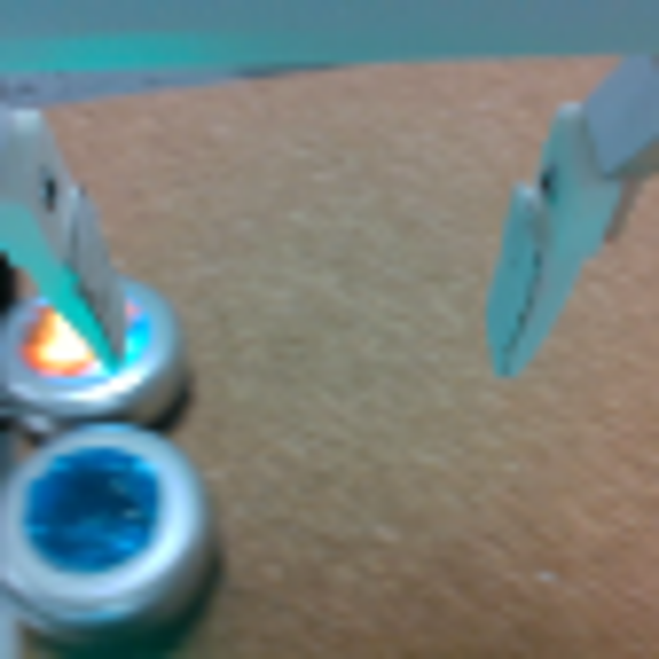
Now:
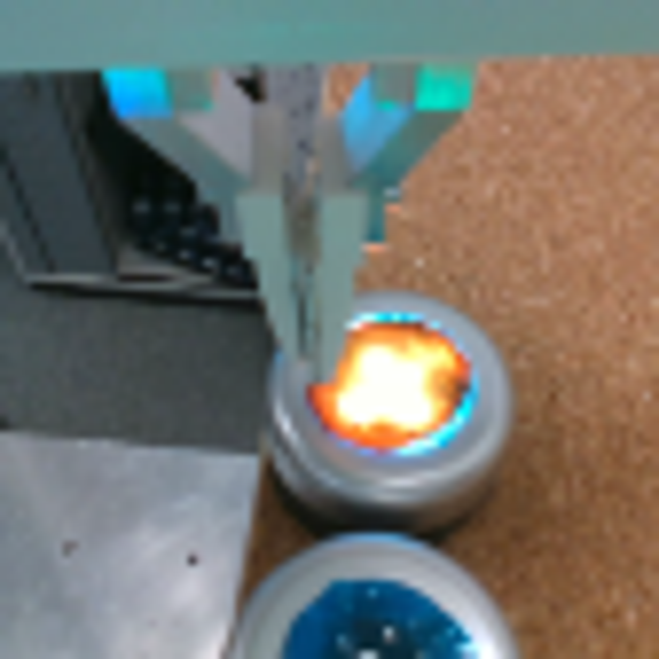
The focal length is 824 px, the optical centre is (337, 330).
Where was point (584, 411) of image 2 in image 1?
[247, 330]
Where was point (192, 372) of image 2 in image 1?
hidden
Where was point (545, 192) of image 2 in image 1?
[206, 193]
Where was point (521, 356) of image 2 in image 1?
[200, 306]
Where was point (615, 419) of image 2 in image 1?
[269, 329]
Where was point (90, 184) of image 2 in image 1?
out of view
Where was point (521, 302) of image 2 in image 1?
[196, 270]
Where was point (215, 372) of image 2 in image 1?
hidden
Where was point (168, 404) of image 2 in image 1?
hidden
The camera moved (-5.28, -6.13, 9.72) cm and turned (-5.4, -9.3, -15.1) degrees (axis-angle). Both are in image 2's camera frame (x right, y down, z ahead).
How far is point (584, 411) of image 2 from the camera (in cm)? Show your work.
In image 1: (247, 330)
Lens distortion: small
Without the rotation = (247, 330) rotated by (5.4, 9.3, 15.1) degrees = (393, 247)
Parallax in x = 393 - 584 = -191 px
Pixels from centre = 393 - 337 = 56 px
Depth = (focal length × move right - pixels from centre × move ahead) / parallax = (824 × (-5.28) - 56 × 9.72) / (-191) = (-4350.72 - 544.32) / (-191) = -4895.04 / (-191) = 25.6 cm
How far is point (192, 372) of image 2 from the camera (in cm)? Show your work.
In image 1: hidden, so can't triangulate
Depth ≈ 173.1 cm
